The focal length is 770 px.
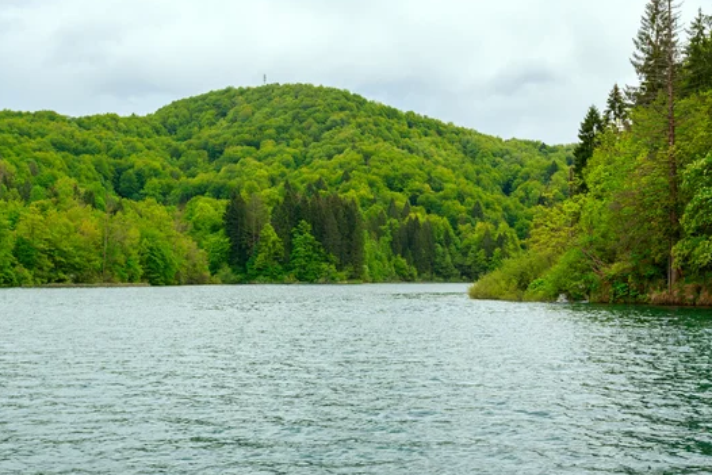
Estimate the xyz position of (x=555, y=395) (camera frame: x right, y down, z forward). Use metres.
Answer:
(5.91, 4.69, 22.79)

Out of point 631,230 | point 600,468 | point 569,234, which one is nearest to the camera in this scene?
point 600,468

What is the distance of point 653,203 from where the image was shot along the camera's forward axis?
197ft

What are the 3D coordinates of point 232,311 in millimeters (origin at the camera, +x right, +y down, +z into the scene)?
(-10441, 6274, 64536)

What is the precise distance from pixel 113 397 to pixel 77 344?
14946mm

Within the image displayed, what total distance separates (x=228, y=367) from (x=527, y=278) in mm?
54755

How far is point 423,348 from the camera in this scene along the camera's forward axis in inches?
1384

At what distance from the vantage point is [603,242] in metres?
66.4

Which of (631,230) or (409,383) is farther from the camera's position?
(631,230)

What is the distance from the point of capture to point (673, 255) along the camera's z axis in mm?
55941

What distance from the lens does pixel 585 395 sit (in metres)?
22.7

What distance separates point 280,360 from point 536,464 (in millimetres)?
17058

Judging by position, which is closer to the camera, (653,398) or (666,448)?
(666,448)

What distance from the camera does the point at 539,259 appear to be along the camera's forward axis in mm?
78382

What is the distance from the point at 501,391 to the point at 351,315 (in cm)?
3503

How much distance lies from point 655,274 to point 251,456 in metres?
53.8

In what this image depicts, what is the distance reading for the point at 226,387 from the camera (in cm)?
2473

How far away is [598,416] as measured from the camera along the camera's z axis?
1999cm

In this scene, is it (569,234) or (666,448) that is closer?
(666,448)

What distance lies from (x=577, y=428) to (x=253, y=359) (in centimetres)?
1629

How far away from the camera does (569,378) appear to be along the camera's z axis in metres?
26.0

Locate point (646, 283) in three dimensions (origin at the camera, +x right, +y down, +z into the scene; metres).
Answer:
(24.02, 3.81, 63.63)

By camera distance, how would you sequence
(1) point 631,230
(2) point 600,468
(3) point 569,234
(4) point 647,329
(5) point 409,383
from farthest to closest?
1. (3) point 569,234
2. (1) point 631,230
3. (4) point 647,329
4. (5) point 409,383
5. (2) point 600,468
